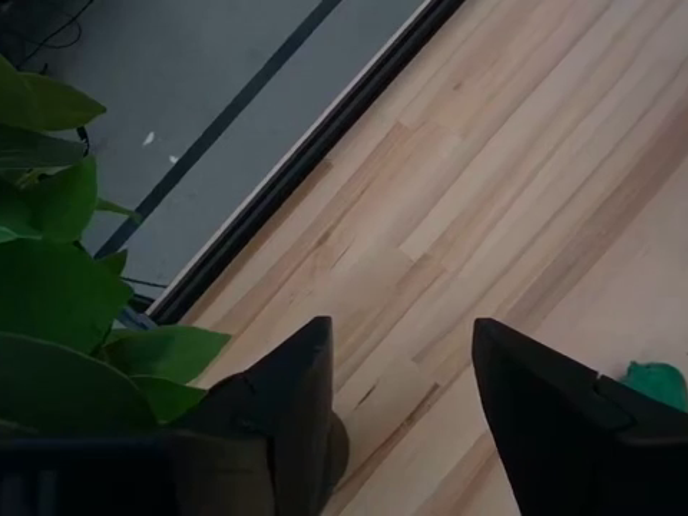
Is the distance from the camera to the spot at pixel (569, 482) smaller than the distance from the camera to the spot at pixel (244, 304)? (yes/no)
Yes.

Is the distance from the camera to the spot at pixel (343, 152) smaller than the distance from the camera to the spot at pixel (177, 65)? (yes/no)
Yes.

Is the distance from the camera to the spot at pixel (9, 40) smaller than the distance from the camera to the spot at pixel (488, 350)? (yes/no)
No.

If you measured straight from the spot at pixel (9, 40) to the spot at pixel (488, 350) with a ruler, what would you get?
From the spot at pixel (9, 40) to the spot at pixel (488, 350) it is 278.4 cm.

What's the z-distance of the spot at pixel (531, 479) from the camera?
The spot at pixel (531, 479) lies at roughly 7.7 cm from the camera.

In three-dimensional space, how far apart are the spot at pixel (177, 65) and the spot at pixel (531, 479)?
Measured in 3D, the distance from the spot at pixel (177, 65) to the spot at pixel (531, 479) is 200.2 cm.

